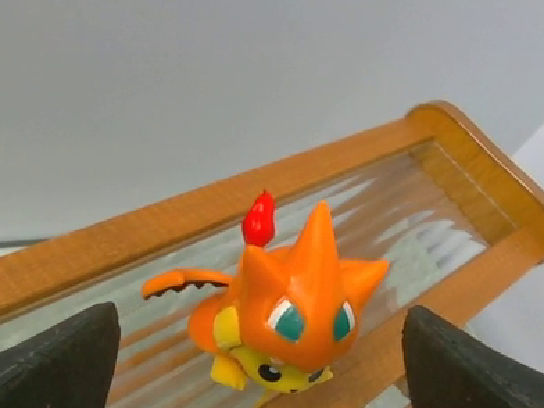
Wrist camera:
Q: Judging from the image, how far is the spot at pixel [260, 17] from the spot at pixel [228, 301], in meters?
A: 0.261 meters
Q: What is the depth value of the spot at pixel [88, 281], in meters?
A: 0.177 meters
Q: Tell me which of the spot at pixel [193, 337] and the spot at pixel [260, 17] sits nearer to the lens.
A: the spot at pixel [193, 337]
Q: What is the range offset of the spot at pixel [32, 154] behind the spot at pixel [448, 117], in meters?
A: 0.094 meters
Q: What is the true 3D distance from the spot at pixel [193, 337] to the spot at pixel [536, 165], in meters?
A: 0.546 meters
Q: For this image, determine the depth of the spot at pixel [536, 165]. Answer in meters.
A: 0.600 meters
Q: What's the distance to the spot at pixel [228, 301] from the camera position, in meters?
A: 0.145 meters
Q: If you measured straight from the spot at pixel [448, 117] to the spot at pixel [32, 154] with a ruler, what would you get, in meters?
A: 0.283 meters
